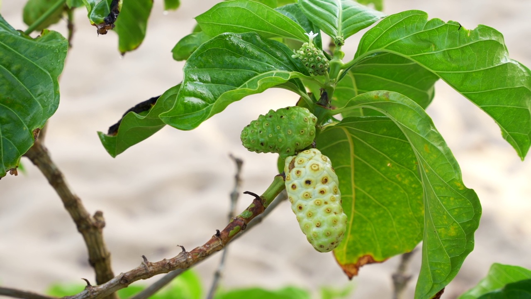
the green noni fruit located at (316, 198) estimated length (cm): 8.0
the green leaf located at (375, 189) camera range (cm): 76.9
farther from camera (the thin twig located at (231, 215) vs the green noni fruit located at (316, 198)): thin twig
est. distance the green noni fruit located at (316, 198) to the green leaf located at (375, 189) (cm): 14.1
